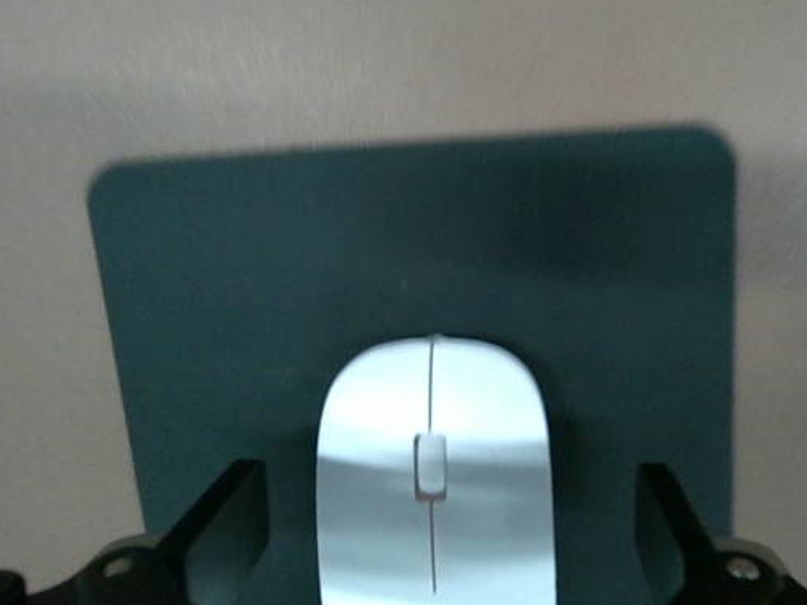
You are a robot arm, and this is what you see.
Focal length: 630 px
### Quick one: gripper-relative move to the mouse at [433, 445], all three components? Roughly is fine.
Left 0cm / up 2cm / back 2cm

